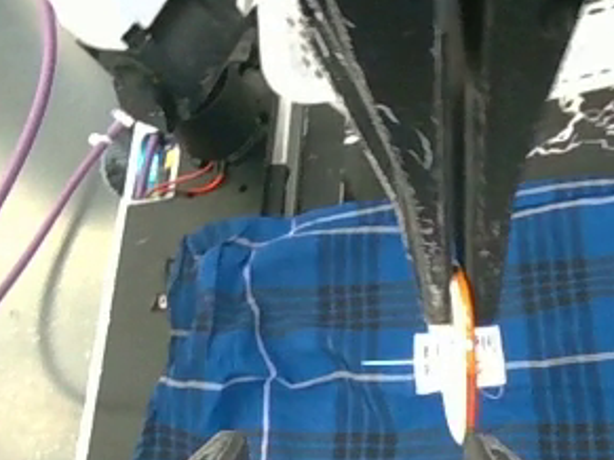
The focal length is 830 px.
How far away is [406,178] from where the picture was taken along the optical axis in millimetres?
163

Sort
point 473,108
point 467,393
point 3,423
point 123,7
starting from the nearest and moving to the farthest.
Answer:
point 473,108 < point 467,393 < point 123,7 < point 3,423

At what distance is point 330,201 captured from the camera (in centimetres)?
56.7

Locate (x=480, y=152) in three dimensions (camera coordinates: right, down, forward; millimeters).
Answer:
(33, -14, 158)

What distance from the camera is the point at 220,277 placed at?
521mm

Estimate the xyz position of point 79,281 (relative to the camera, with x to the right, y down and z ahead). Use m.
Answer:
(-0.163, 0.039, 0.609)

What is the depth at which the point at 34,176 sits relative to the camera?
0.672 metres

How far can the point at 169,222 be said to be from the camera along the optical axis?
0.600m

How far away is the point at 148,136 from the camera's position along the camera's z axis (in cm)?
65.0

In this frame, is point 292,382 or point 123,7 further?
point 292,382

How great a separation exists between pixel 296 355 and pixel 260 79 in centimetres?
19.0

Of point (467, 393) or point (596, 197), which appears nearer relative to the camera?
point (467, 393)

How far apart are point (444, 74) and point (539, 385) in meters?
0.328

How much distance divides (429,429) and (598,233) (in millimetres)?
152

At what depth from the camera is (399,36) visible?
5.57 inches

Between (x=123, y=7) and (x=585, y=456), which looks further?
(x=123, y=7)

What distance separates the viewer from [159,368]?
54.9 centimetres

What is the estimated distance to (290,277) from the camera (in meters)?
0.525

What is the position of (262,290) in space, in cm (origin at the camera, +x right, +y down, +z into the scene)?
(-2.7, 3.9, 52.1)

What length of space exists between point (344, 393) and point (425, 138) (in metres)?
0.352

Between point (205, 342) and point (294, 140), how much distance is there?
0.606 ft

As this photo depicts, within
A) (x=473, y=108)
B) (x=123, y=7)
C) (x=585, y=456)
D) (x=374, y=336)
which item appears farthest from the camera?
(x=374, y=336)

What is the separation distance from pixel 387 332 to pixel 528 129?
347 millimetres
